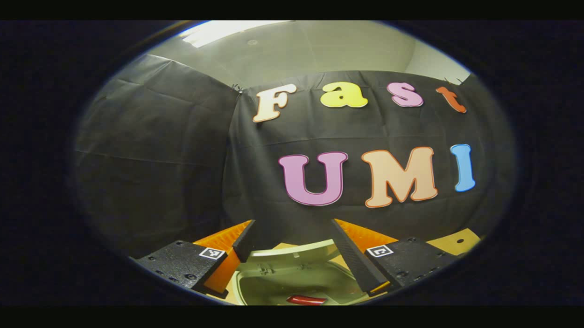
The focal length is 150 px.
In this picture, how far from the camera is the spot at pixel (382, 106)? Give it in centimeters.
approx. 59.4 cm
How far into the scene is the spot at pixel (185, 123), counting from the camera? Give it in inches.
approx. 23.2 in
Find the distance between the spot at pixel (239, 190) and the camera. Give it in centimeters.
approx. 81.6 cm
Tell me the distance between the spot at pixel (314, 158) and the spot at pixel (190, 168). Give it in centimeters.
approx. 61.6 cm
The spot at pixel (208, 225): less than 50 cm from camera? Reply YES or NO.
NO
